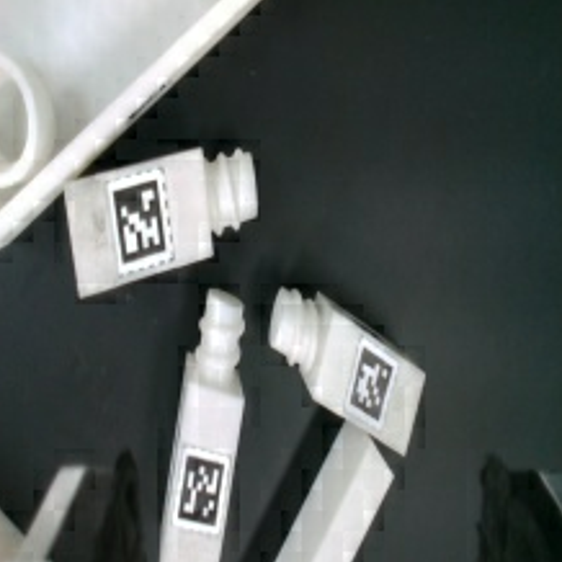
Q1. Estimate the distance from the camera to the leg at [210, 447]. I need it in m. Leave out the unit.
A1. 0.213

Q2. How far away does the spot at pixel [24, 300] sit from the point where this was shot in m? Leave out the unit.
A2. 0.212

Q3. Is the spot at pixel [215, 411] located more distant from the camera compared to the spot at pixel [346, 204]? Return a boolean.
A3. false

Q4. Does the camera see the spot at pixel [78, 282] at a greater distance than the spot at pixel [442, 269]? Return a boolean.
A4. false

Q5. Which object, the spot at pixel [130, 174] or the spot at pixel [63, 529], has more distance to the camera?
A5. spot at pixel [130, 174]

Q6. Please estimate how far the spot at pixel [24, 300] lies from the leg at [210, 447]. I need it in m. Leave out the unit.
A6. 0.104

